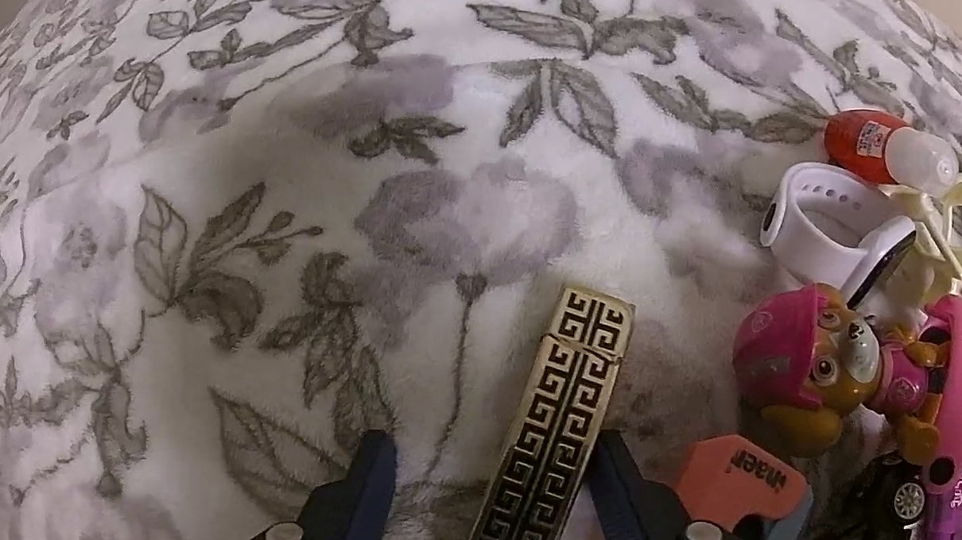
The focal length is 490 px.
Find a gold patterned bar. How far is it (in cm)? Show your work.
Location: (531, 494)
Endpoints: (509, 432), (586, 461)
Apparent size = √((586 - 509)² + (461 - 432)²) = 82 px
Physical size ≈ 1.9 cm
Depth = focal length · physical size / apparent size = 490 · 1.9 / 82 = 11.4 cm
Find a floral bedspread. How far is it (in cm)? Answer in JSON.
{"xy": [275, 182], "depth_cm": 15.3}
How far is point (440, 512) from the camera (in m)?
0.118
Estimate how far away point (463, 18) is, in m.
0.180
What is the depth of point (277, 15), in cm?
19.0
